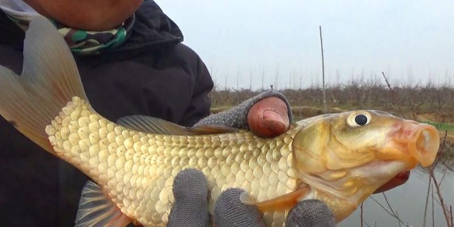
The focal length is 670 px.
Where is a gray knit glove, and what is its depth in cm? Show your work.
Position in the image: (242, 112)
Edge pixels: (195, 125), (286, 99)
Apparent size = sqrt((286 - 195)**2 + (125 - 99)**2) = 95 px
Real size ~ 5.3 cm
Depth = focal length * real size / apparent size = 670 * 5.3 / 95 = 37.4 cm
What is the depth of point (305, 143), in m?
0.333
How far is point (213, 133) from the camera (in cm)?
36.9
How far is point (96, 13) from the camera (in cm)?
42.3
